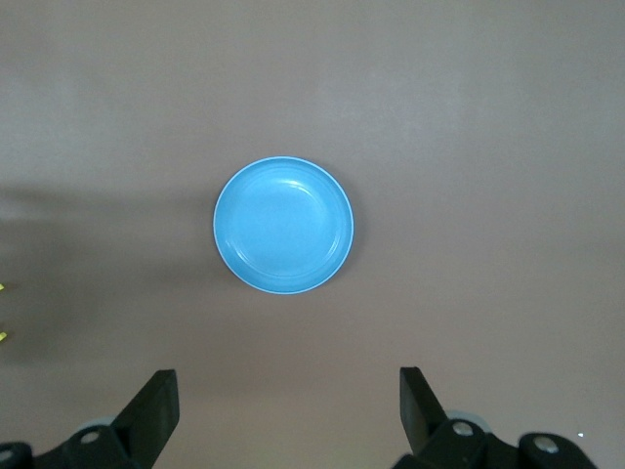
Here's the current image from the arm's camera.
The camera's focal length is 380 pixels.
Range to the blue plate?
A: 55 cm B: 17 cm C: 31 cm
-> A
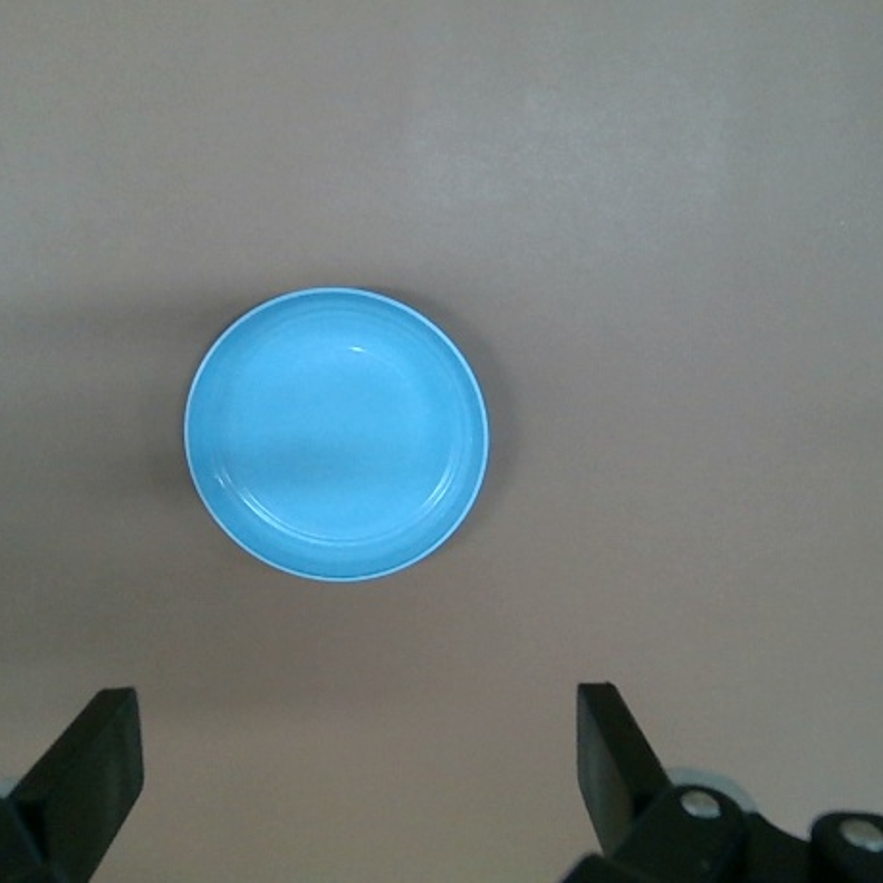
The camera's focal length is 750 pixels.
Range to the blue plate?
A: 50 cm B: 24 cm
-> A
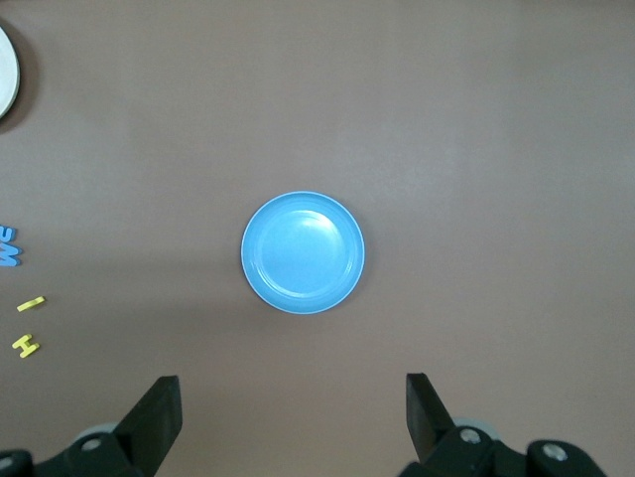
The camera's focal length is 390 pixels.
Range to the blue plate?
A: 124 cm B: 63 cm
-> B
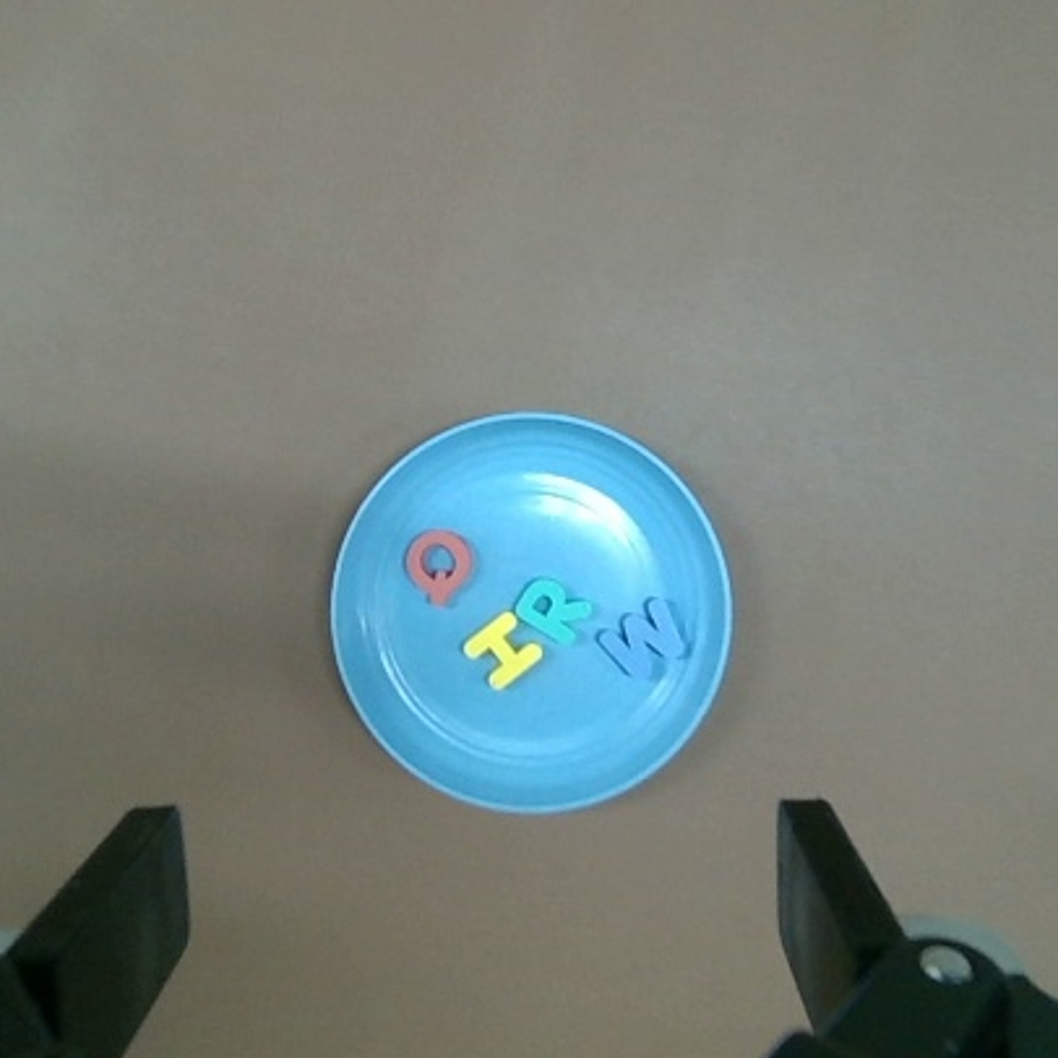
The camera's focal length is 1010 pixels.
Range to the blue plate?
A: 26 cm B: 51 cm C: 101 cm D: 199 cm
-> B
